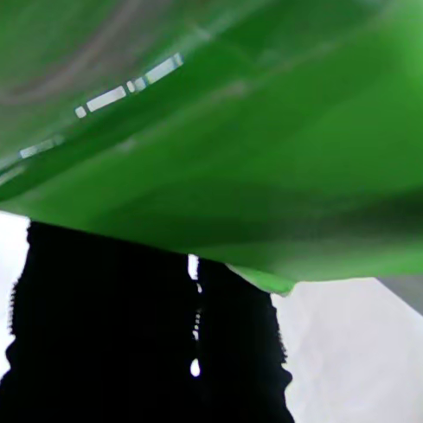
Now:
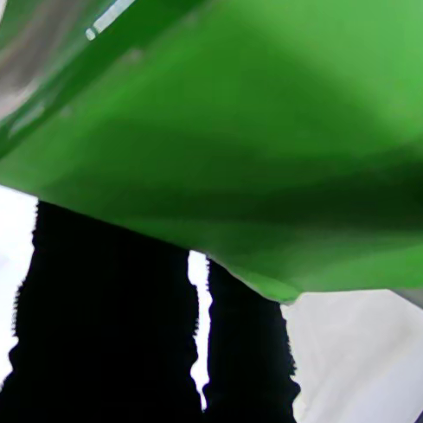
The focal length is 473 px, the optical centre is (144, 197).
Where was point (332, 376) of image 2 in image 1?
out of view
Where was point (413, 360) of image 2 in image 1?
out of view
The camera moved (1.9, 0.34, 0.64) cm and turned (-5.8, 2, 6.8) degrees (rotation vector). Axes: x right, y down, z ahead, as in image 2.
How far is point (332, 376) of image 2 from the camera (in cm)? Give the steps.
Same point in image 1: out of view, so can't triangulate
Estimated depth ~ 71.4 cm
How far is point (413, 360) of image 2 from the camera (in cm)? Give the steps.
Same point in image 1: out of view, so can't triangulate
Estimated depth ~ 80.2 cm
